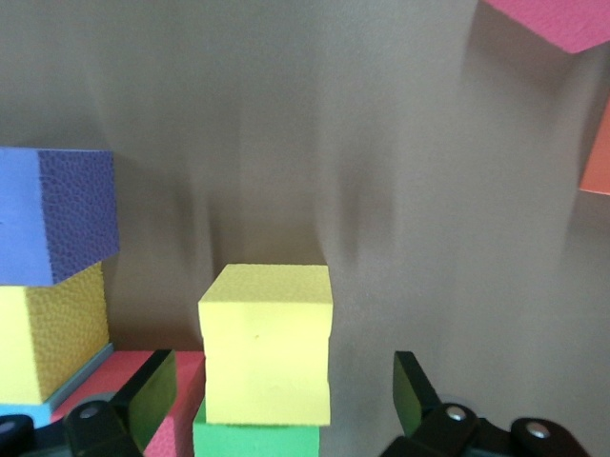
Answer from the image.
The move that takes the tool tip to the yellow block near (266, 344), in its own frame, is 8 millimeters to the left, 15 millimeters up and 4 millimeters back.
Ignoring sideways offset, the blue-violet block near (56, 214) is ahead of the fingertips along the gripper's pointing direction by 8 millimeters.
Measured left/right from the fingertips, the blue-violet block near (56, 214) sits 103 millimeters to the left.
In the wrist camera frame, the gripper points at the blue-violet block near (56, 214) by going up.
